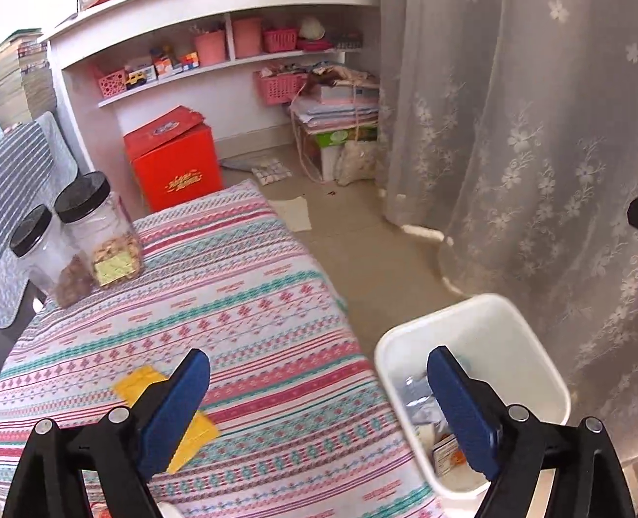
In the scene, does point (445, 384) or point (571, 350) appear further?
point (571, 350)

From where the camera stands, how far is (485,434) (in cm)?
6.1

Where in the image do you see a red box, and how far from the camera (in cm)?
(173,159), 77.1 cm

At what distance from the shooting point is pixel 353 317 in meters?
0.673

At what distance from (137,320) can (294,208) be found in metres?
0.662

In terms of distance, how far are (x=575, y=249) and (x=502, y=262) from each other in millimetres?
192

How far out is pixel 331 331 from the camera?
349 millimetres

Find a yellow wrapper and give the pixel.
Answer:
(193, 437)

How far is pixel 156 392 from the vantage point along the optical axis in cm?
7.6

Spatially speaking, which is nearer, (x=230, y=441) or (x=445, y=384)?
(x=445, y=384)

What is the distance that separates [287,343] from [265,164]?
3.124 feet

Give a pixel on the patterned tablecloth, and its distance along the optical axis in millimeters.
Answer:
(251,340), 344 millimeters

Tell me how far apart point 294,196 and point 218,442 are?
84.0 cm

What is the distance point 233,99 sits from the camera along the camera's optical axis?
105.6 centimetres

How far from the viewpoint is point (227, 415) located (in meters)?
0.279

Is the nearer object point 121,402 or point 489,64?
point 121,402

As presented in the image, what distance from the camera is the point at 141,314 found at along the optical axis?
0.369 meters

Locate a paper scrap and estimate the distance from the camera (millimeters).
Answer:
[293, 213], 934 millimeters

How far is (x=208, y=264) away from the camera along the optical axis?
1.399 ft

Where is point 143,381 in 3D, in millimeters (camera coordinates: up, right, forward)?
(-141, -206, 289)

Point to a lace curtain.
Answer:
[544, 144]

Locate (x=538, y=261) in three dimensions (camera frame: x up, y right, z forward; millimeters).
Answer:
(-1, 447, 497)
